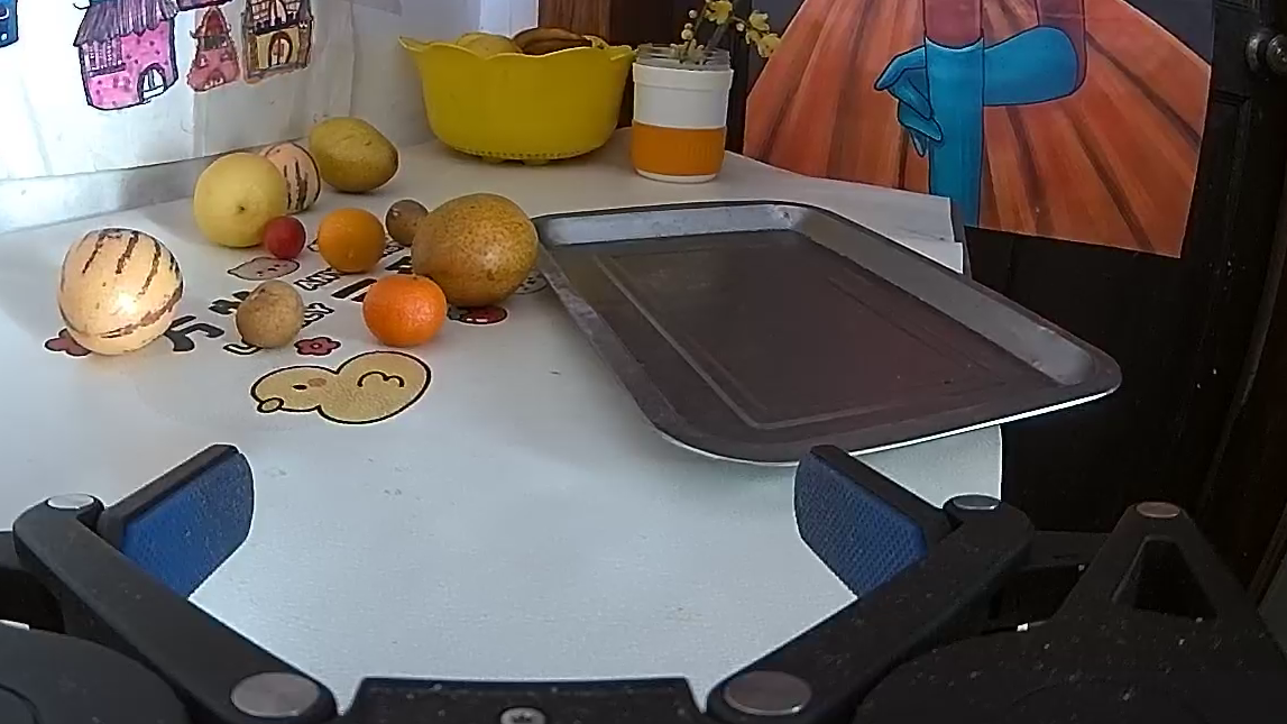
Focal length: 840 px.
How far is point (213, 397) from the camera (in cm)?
29.5
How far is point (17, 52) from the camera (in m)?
0.412
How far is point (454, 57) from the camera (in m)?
0.675
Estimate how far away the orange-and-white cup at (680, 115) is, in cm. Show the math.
Real span: about 7.7 cm
Edge pixels: (633, 112), (726, 118)
Span in pixels = sqrt((726 - 633)^2 + (118 - 112)^2) = 93 px
Distance = focal length * real span / span in pixels = 840 * 7.7 / 93 = 69.5 cm
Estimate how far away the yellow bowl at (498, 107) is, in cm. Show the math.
Real span: about 17.0 cm
Edge pixels: (424, 100), (620, 101)
Span in pixels = sqrt((620 - 424)^2 + (101 - 100)^2) = 196 px
Distance = focal length * real span / span in pixels = 840 * 17.0 / 196 = 72.9 cm
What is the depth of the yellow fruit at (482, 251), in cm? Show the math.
Real span: about 5.2 cm
Edge pixels: (432, 211), (520, 283)
Span in pixels = sqrt((520 - 432)^2 + (283 - 211)^2) = 114 px
Distance = focal length * real span / span in pixels = 840 * 5.2 / 114 = 38.3 cm
